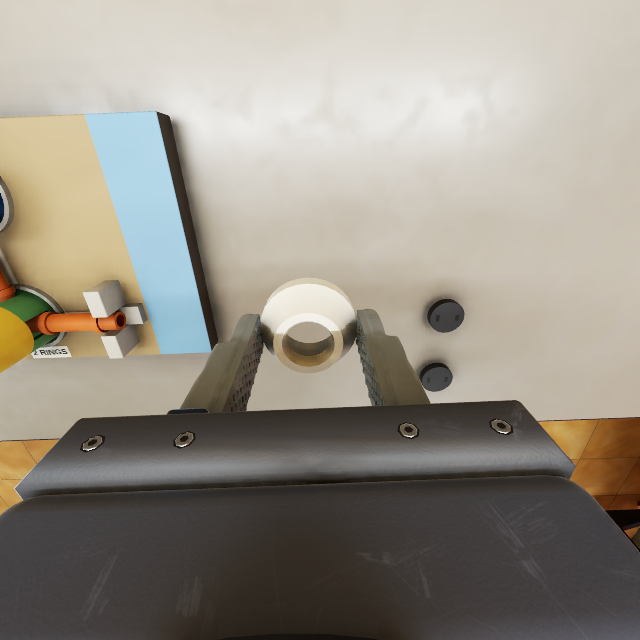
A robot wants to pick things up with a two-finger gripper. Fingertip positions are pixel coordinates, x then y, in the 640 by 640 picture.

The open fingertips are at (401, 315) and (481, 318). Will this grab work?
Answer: Yes

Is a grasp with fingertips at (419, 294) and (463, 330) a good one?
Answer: Yes

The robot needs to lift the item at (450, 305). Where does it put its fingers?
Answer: [[419, 329], [466, 294]]

